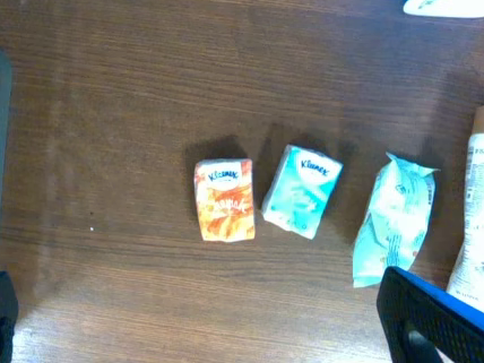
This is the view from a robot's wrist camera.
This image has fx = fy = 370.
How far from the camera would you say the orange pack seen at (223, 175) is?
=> 34.4 cm.
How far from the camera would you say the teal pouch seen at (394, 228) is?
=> 32.4 cm.
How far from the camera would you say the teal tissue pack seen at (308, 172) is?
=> 33.8 cm.
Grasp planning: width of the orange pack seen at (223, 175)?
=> 5.3 cm.
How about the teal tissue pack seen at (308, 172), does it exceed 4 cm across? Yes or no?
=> Yes.
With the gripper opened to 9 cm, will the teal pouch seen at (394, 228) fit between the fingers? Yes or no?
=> Yes.
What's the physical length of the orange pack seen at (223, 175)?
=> 7.8 cm.
